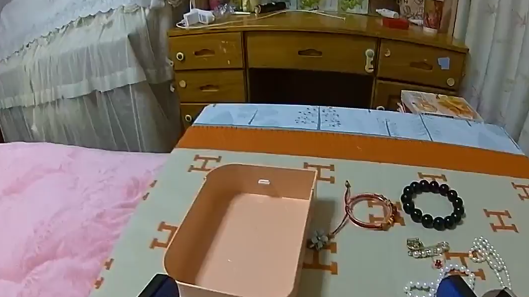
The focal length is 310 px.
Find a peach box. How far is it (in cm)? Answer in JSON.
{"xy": [235, 252], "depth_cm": 32.9}
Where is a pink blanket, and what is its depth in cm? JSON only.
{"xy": [58, 218], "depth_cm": 52.3}
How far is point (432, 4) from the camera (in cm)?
101.2
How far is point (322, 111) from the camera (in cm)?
59.6
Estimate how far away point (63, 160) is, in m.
0.681
